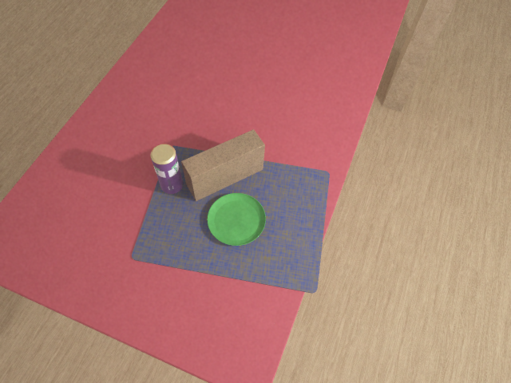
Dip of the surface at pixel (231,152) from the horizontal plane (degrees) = 0
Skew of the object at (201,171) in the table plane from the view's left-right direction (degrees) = 30
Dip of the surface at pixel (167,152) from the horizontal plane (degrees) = 0
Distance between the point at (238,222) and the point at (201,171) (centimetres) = 14.7
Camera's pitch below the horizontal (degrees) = 60
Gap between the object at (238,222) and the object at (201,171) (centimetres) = 2.4
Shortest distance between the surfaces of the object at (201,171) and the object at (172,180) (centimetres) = 0.8
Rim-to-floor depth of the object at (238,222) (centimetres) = 1.0
